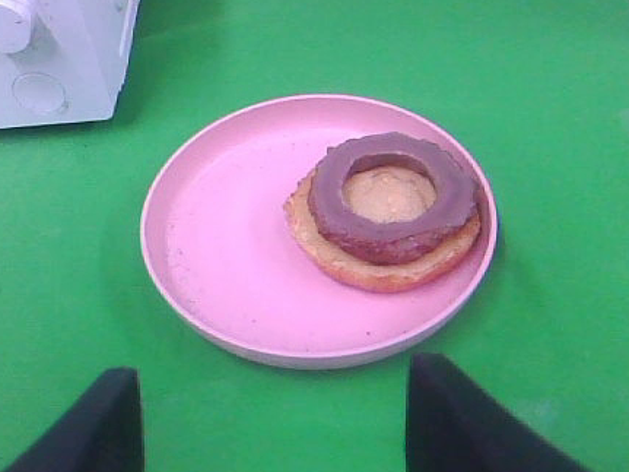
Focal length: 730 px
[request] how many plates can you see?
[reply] just one
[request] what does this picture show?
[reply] a pink plate holding a tan round piece with a brown ring on top, on a green surface with part of a pale grey object in the corner and dark gripper fingers at the bottom edge.
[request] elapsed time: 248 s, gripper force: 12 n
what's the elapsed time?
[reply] the elapsed time is 248 s.
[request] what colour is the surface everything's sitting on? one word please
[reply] green
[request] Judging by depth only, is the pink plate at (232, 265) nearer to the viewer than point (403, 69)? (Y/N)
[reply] Y
